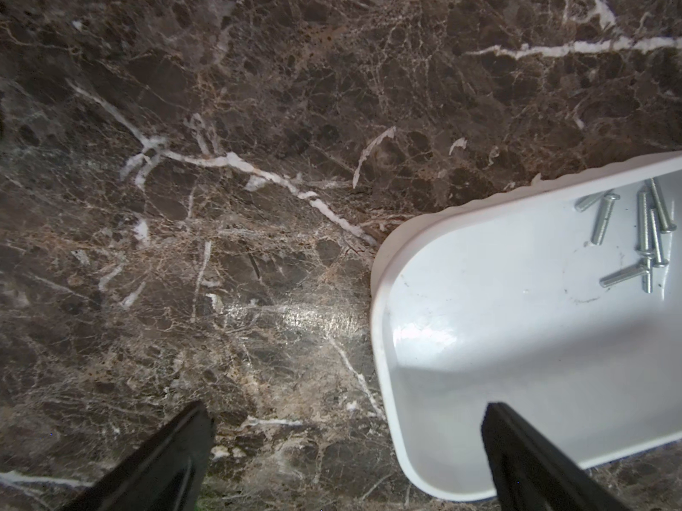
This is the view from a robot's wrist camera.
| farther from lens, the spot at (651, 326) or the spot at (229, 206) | the spot at (651, 326) |
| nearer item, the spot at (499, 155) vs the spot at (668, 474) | the spot at (499, 155) |
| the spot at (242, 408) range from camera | 21.6 centimetres |
